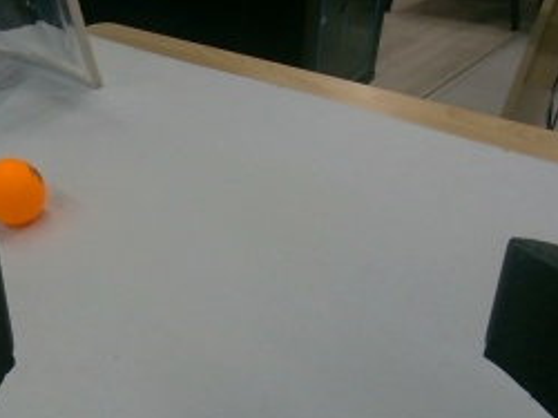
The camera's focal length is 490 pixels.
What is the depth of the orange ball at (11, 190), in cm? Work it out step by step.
Physical size ≈ 3.9 cm
Edge pixels: (11, 159), (11, 224)
Size in pixels = 224 - 159 = 65 px
Depth = focal length × physical size / size in pixels = 490 × 3.9 / 65 = 29.4 cm
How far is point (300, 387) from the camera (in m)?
0.208
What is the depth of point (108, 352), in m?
0.227
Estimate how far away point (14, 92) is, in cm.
47.4
